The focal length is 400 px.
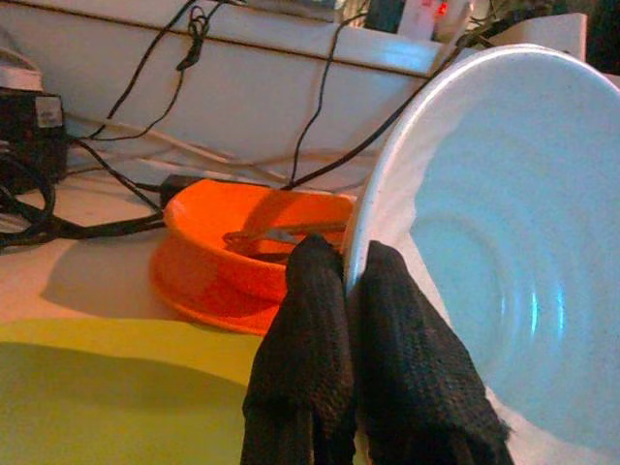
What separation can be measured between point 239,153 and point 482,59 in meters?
0.437

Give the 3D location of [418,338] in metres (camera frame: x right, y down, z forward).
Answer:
(0.017, 0.017, 0.063)

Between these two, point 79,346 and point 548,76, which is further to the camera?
point 79,346

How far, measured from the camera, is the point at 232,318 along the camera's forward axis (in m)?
0.279

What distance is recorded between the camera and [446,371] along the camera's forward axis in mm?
59

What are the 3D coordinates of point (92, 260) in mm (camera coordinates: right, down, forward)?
(-192, 20, 338)

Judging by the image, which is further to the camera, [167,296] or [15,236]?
[15,236]

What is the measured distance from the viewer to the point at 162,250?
33.5 cm

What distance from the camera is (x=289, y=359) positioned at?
0.062 metres

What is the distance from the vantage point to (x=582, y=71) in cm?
11.9

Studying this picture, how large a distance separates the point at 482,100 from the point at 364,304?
8.7cm

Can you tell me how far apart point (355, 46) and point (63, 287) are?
0.386m

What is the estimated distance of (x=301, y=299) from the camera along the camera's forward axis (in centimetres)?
6.9

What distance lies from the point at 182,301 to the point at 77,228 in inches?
6.55

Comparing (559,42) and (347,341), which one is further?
(559,42)

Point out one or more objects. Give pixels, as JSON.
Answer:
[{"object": "back wall among cables", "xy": [144, 68]}, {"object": "orange bowl", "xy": [232, 253]}]

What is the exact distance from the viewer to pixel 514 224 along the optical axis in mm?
159

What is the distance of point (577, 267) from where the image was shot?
160mm
